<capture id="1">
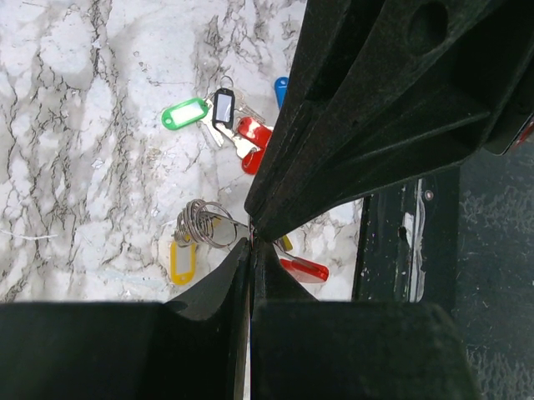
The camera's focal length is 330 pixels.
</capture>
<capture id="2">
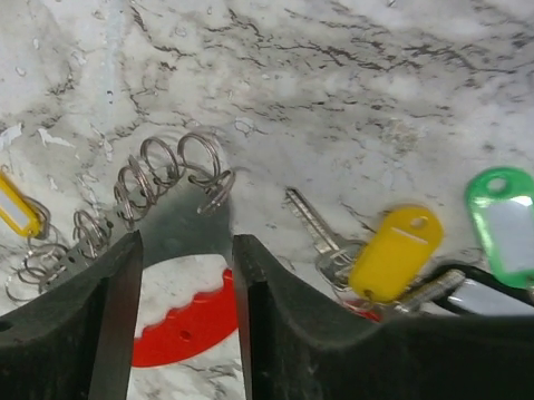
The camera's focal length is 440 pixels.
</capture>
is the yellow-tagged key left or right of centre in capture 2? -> right
